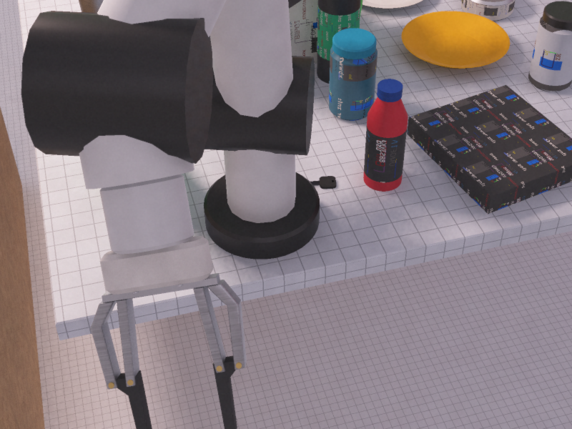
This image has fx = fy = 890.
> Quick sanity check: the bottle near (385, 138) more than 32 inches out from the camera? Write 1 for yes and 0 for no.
1
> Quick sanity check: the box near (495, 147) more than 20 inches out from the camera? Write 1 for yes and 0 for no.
1
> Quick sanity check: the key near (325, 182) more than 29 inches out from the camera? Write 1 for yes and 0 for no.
1
